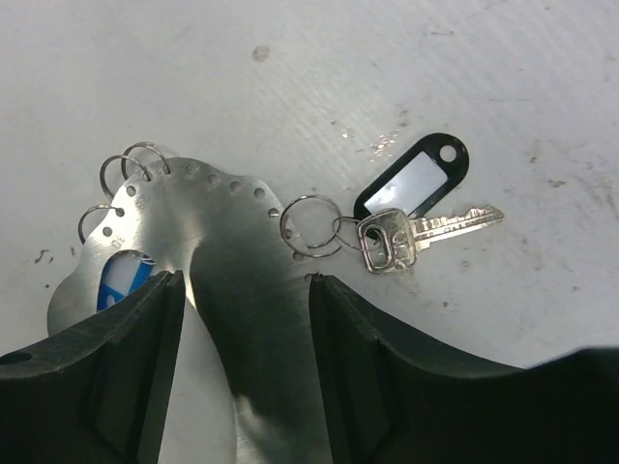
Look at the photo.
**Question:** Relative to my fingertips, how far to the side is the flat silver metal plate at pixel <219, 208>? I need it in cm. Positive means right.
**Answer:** -1.1

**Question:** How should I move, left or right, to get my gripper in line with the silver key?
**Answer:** right

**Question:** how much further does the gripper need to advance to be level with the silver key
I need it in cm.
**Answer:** 2.0

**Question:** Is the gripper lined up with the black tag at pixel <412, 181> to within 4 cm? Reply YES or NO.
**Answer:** NO

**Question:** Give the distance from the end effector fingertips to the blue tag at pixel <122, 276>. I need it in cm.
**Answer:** 5.7

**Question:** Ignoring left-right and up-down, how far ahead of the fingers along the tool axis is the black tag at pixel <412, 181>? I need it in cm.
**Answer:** 3.4

